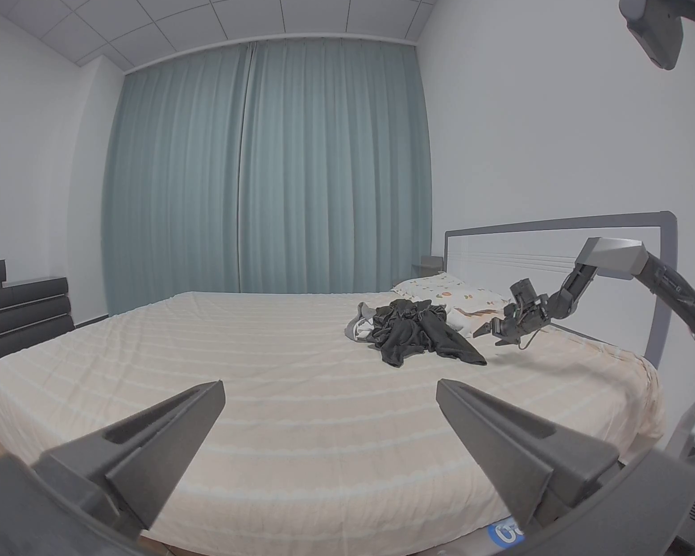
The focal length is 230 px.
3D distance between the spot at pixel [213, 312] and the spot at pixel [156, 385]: 0.7 metres.
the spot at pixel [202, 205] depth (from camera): 1.8 metres.
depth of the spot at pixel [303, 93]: 1.7 metres.
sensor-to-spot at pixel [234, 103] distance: 1.7 metres.
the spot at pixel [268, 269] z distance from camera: 1.9 metres.
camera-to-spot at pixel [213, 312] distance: 1.1 metres.
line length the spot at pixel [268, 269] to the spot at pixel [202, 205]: 0.8 metres.
